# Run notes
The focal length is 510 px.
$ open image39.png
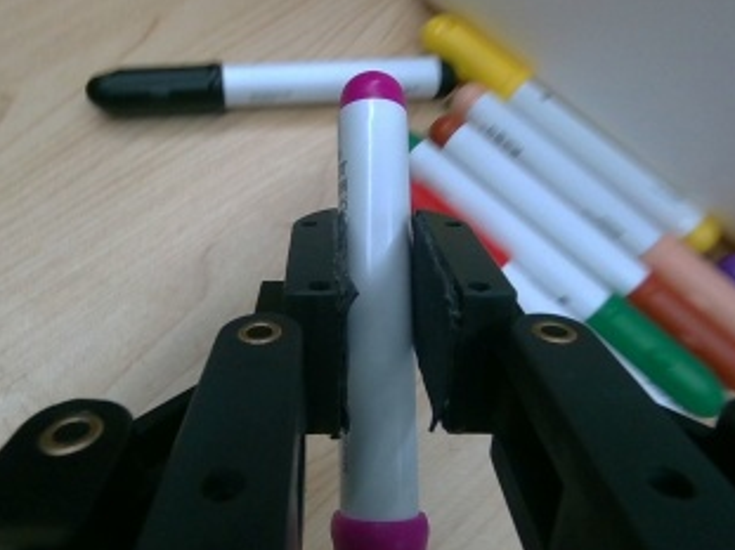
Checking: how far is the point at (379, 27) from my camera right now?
0.219 meters.
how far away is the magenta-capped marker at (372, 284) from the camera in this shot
0.105 meters.
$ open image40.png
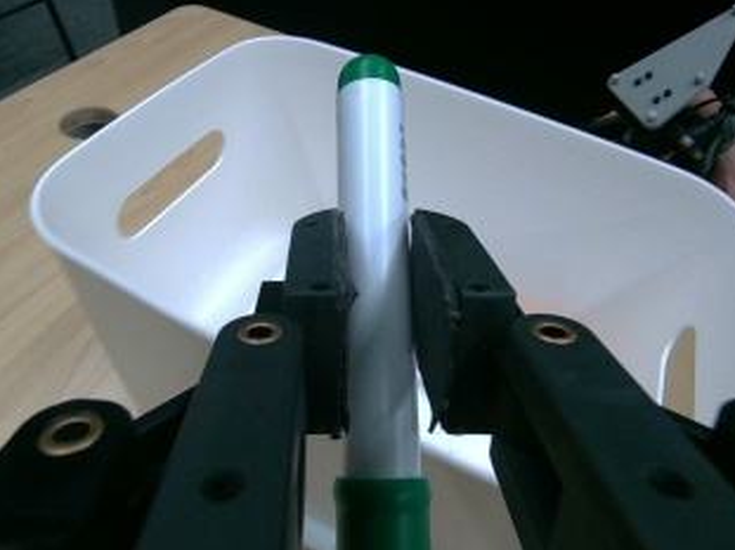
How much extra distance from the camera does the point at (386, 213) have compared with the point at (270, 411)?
0.049 meters.
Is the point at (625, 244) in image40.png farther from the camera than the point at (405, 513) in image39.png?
Yes.
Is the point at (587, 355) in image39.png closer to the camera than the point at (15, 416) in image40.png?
Yes.
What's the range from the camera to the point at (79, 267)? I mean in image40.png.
0.162 meters.
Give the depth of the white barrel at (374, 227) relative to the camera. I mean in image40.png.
0.109 meters.
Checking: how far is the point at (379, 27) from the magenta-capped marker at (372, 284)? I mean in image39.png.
0.157 meters.
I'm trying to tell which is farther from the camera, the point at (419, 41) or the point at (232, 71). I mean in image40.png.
The point at (419, 41).
